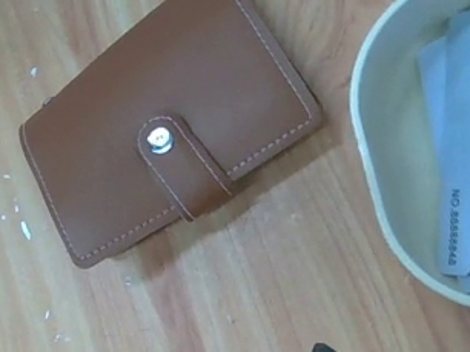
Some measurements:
Which side, right or left, should the arm veer to deliberately nudge the shiny snap?

left

To slide the shiny snap away from the centre of the photo, which side of it should I push, left or right?

right

